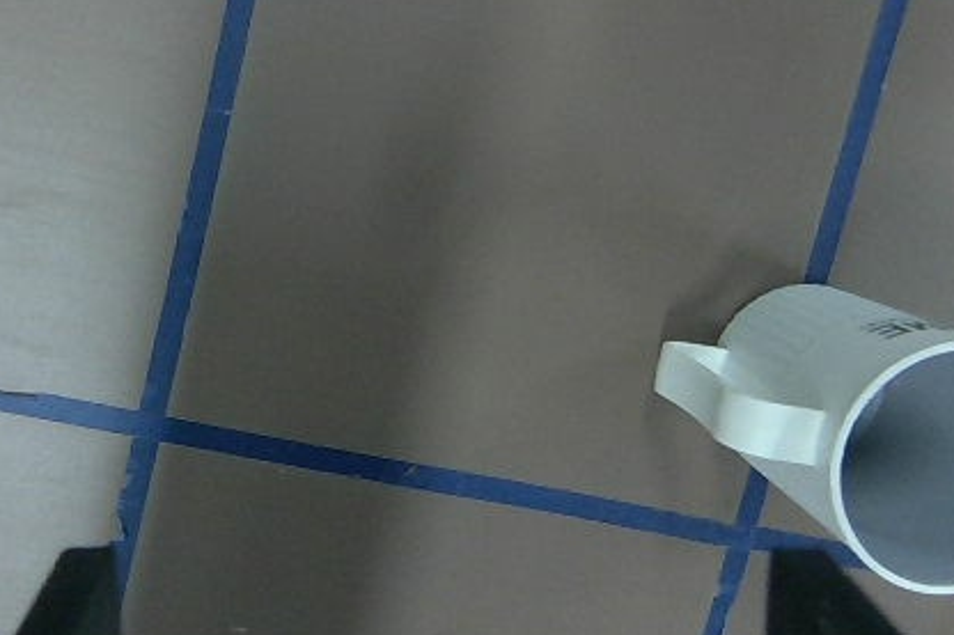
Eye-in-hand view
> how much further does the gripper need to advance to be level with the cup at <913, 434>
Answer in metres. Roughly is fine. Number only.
0.23
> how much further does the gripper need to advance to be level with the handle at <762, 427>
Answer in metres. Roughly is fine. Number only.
0.17
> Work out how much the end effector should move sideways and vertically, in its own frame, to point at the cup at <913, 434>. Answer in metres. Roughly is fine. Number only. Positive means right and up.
[0.19, -0.06]
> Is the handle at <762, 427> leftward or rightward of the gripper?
right
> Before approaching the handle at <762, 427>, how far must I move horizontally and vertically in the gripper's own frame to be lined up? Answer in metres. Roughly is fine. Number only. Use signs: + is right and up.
[0.11, -0.04]
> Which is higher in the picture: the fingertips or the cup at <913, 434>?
the cup at <913, 434>
